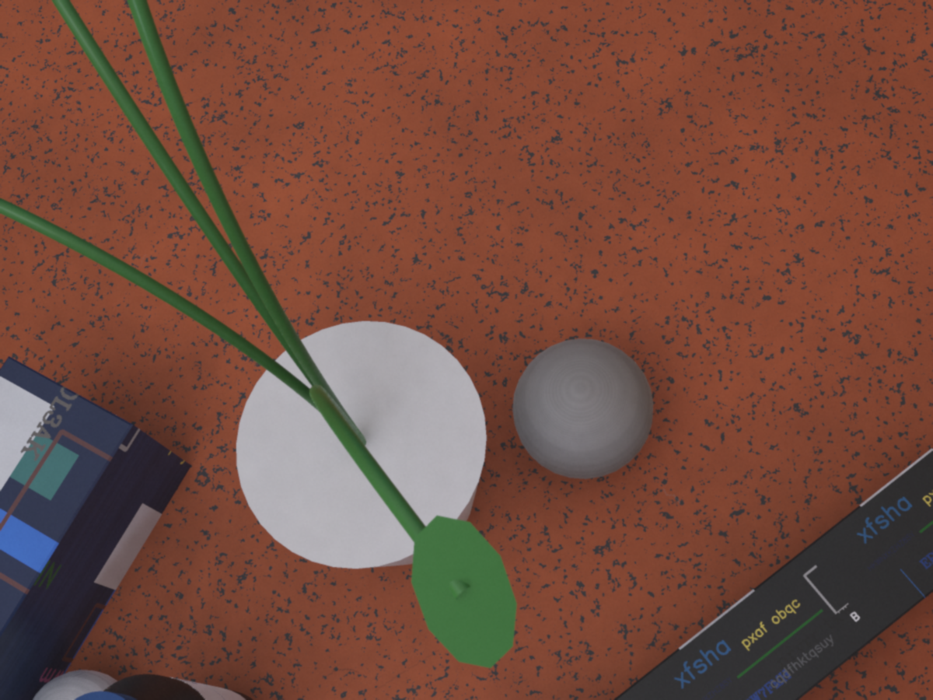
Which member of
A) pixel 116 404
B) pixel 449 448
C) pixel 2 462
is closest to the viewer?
pixel 449 448

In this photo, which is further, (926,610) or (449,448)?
(926,610)

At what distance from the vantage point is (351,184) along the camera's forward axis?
593mm

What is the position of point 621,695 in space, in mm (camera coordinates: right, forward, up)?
(57, 469, -127)

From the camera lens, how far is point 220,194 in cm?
30.8

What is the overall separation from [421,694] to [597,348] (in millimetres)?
157

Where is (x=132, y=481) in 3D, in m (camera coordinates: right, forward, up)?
(-0.135, 0.514, -0.053)

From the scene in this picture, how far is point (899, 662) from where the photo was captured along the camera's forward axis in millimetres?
498

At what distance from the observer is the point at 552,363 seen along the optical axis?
0.50 meters

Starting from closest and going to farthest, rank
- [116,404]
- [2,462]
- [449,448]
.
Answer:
[449,448]
[2,462]
[116,404]

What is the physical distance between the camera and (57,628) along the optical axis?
0.51m

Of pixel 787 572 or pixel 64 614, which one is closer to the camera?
pixel 787 572

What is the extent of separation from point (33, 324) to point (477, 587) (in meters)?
0.39

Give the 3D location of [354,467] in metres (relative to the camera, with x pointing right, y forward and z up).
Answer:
(-0.041, 0.463, -0.043)

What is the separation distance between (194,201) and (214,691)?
212mm

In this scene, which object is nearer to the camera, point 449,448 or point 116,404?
point 449,448

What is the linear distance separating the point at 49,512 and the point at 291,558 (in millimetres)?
105

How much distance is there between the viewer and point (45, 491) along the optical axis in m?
0.49

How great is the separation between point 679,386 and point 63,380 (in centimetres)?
27.7

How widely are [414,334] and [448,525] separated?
0.739ft

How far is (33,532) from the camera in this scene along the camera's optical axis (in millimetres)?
483

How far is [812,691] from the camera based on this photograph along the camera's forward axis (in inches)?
19.64

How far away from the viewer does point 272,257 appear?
0.59 meters
